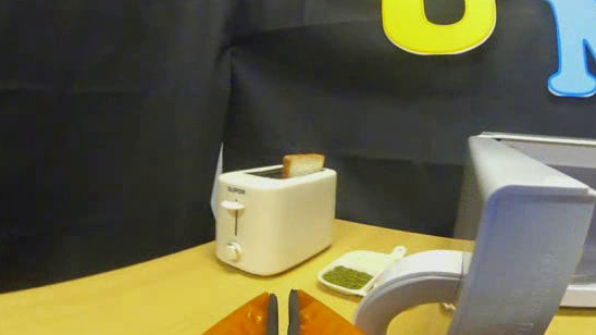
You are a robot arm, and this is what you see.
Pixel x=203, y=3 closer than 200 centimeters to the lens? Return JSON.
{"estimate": true}
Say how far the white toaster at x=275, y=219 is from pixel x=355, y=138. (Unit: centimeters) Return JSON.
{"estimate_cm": 40.1}
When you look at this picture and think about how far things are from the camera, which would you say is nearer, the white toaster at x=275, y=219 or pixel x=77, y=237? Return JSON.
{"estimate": "white toaster at x=275, y=219"}
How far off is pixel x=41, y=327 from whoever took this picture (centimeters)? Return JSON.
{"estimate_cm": 31.0}
